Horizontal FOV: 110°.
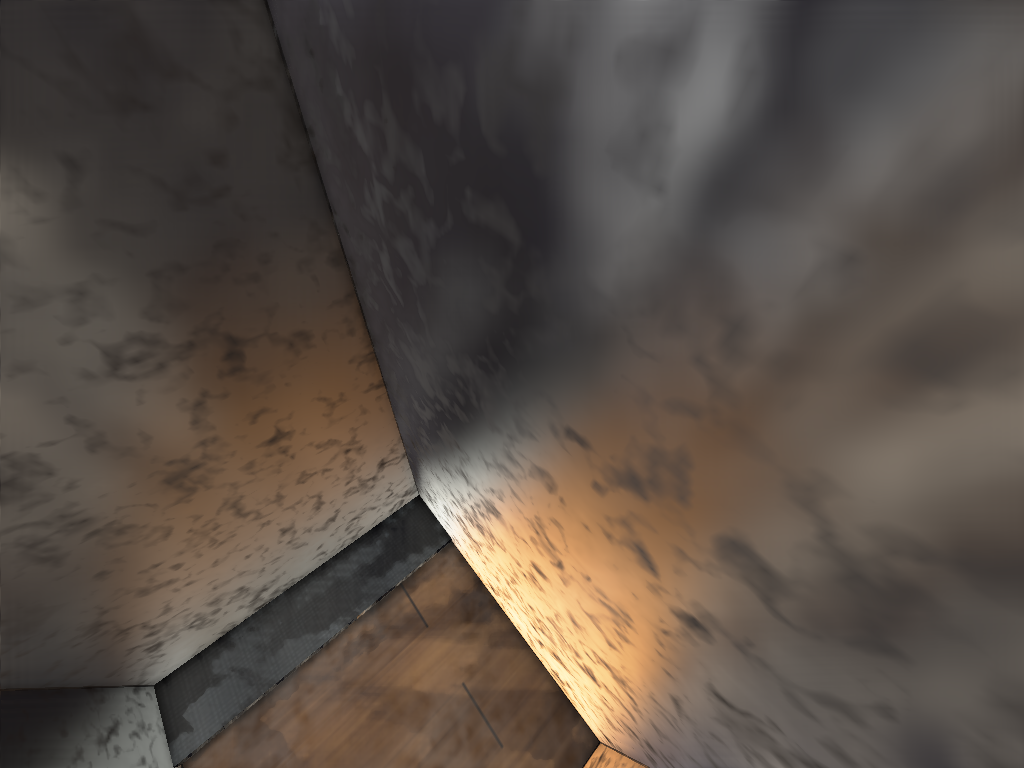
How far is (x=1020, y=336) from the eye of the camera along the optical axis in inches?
3.08

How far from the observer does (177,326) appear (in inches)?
14.01

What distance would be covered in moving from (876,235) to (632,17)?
0.09 m

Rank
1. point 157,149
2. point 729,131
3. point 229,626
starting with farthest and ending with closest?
point 229,626, point 157,149, point 729,131

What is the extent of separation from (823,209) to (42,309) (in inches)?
19.31

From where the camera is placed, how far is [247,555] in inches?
25.65

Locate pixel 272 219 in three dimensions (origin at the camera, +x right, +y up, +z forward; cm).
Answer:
(-23.3, 16.0, 35.3)

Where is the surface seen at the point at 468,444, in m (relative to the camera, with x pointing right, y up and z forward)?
(-0.050, -0.070, 0.421)

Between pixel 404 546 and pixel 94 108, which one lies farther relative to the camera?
pixel 404 546

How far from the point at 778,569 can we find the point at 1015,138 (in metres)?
0.16

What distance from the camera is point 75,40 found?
224mm

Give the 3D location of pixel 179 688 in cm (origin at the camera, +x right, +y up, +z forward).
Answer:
(-64.9, -59.4, 70.8)

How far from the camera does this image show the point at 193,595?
24.44 inches

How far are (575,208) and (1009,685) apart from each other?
0.701 feet

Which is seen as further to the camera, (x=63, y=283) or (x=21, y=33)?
(x=63, y=283)

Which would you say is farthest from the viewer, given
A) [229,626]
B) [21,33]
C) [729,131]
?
[229,626]

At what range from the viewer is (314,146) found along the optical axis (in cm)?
33.2

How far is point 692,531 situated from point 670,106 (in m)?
0.19

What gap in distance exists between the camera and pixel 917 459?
0.337ft

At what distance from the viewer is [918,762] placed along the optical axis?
154 millimetres

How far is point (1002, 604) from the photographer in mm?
104

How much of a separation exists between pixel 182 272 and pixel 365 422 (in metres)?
0.35

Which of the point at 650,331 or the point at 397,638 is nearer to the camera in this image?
the point at 650,331
